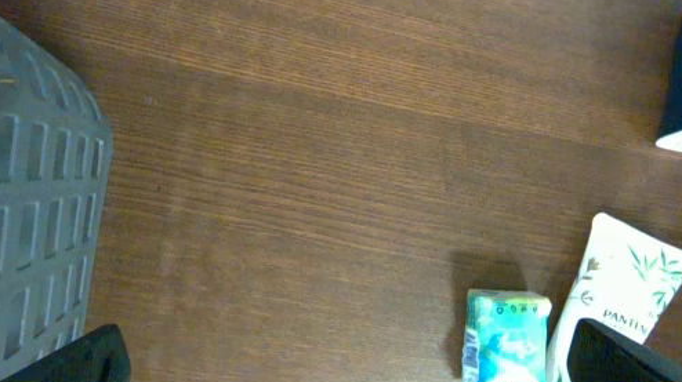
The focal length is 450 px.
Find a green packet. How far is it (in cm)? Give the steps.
Location: (505, 331)
Opposite edges: (464, 345), (546, 349)
Span in the image = √((546 − 464)² + (349 − 345)²) = 82 px
Actual span ≈ 5.3 cm
Distance = focal length × actual span ÷ span in the image = 450 × 5.3 ÷ 82 = 29.1 cm
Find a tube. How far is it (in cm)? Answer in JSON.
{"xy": [634, 270], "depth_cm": 31.0}
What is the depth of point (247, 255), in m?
0.315
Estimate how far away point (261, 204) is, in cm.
31.5
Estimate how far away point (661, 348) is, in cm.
34.5
